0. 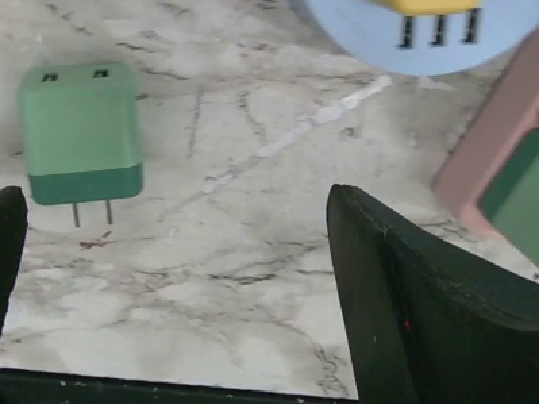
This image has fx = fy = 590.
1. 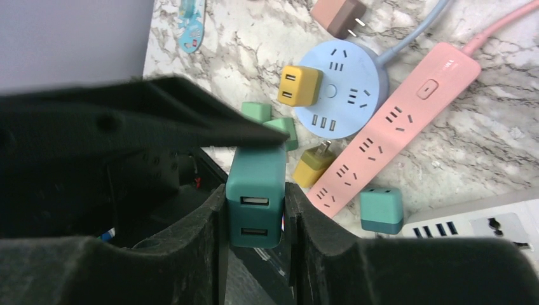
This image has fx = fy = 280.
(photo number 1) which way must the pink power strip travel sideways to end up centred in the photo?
Left.
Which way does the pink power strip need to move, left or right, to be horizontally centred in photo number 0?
Left.
